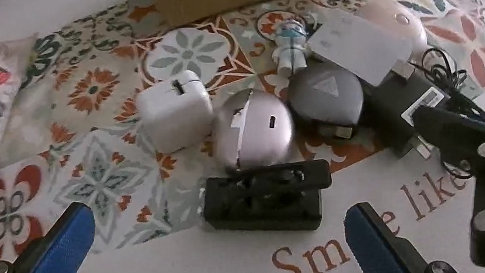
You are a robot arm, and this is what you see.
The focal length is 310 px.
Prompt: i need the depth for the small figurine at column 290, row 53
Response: 23 centimetres

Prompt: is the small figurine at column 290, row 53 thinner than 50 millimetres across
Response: Yes

